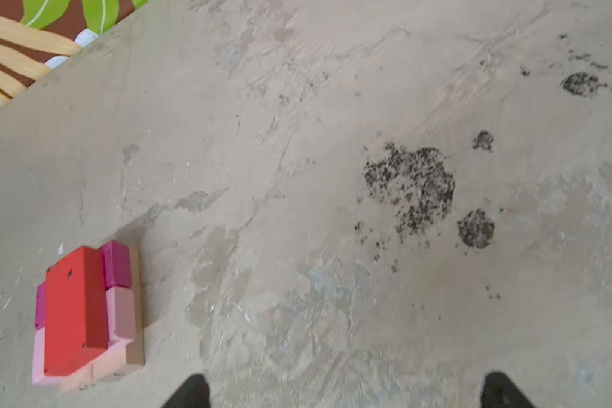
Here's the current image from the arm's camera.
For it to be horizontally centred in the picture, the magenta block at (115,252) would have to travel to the right.
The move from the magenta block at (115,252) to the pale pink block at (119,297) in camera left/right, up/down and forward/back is 0.5 inches right, 0.8 inches down and 0.7 inches back.
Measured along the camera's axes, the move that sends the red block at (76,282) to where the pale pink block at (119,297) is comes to 0.8 inches right, 0.4 inches down and 0.3 inches forward.
